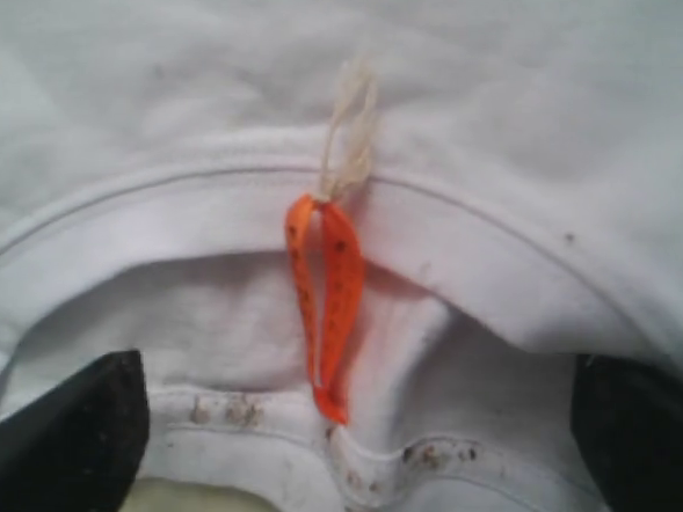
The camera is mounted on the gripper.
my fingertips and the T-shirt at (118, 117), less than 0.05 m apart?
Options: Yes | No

No

